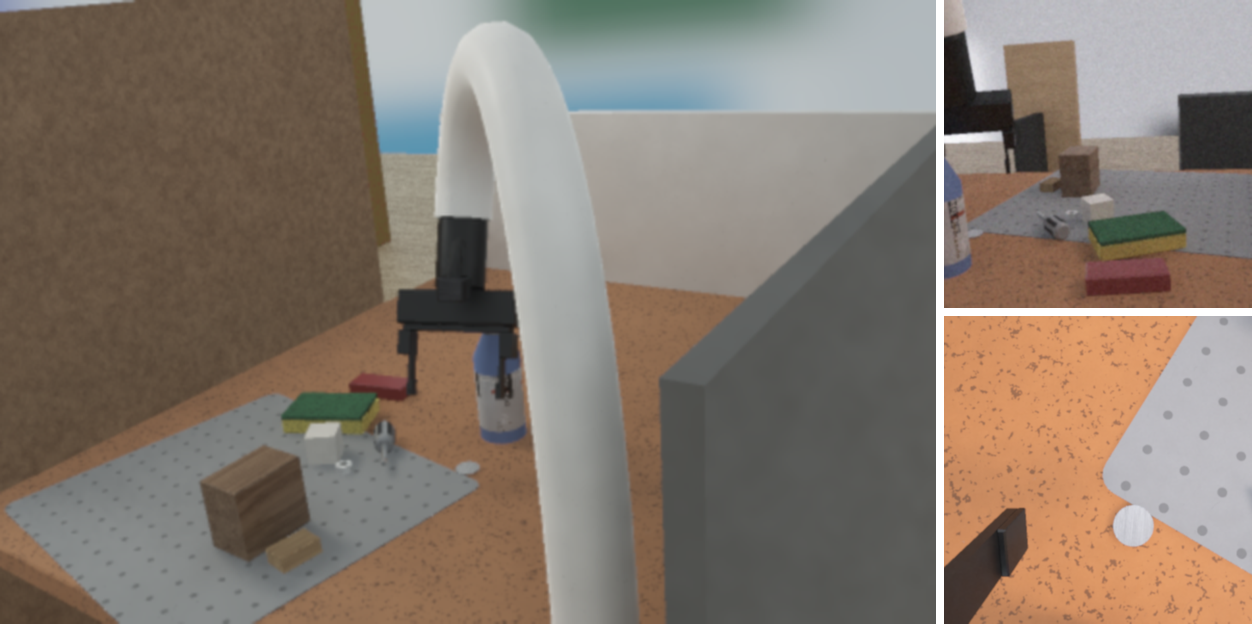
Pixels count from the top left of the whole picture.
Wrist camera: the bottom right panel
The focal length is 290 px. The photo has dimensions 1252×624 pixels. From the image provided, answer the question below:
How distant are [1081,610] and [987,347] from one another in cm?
18.6

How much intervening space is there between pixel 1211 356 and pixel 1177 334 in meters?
0.029

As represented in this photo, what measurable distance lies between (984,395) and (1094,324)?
9.1 centimetres

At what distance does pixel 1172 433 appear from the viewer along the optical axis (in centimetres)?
19.2

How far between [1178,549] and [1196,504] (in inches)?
1.20

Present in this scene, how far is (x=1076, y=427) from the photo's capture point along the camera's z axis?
0.201 metres

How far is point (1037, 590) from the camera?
184 mm

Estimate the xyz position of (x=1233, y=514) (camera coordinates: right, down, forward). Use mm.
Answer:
(87, 28, 178)

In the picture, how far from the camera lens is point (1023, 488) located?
19.6 cm

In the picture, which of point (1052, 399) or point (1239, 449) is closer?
point (1239, 449)

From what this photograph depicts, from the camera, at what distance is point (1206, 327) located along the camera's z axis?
204 millimetres

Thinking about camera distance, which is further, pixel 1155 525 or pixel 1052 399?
pixel 1052 399

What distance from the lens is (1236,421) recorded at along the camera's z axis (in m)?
0.189

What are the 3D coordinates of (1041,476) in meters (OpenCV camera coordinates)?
(-0.036, 0.004, 0.197)

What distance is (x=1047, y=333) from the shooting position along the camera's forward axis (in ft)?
0.708

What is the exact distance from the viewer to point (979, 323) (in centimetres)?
22.2
